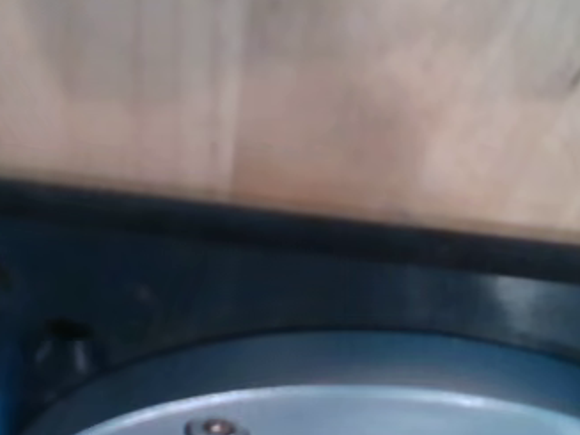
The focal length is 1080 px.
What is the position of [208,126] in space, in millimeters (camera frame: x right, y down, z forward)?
(-9, -10, 122)

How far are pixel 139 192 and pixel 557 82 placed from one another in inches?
1.94

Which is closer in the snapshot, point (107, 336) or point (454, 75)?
point (454, 75)

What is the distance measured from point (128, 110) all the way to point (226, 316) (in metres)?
0.03

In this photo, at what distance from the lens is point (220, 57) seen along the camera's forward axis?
11.5 centimetres

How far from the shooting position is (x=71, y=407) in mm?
141

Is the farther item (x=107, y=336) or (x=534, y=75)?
(x=107, y=336)

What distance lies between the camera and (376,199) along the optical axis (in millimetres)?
129

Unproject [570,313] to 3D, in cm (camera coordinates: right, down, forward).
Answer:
(3.4, 1.2, 13.5)

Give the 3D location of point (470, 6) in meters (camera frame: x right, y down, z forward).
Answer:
(0.018, -0.021, 0.109)

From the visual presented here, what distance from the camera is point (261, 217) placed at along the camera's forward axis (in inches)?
5.14

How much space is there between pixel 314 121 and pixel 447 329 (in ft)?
0.11

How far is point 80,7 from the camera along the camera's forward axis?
0.11 metres

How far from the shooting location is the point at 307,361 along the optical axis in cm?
13.1

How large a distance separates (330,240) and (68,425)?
0.143ft

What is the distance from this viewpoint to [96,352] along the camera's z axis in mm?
143

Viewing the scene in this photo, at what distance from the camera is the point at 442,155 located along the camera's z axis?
0.407 feet

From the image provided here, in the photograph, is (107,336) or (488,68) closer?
(488,68)

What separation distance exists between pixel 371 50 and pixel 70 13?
0.03 metres

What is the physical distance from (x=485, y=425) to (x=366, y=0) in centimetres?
5.7

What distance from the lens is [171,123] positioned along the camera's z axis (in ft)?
0.40
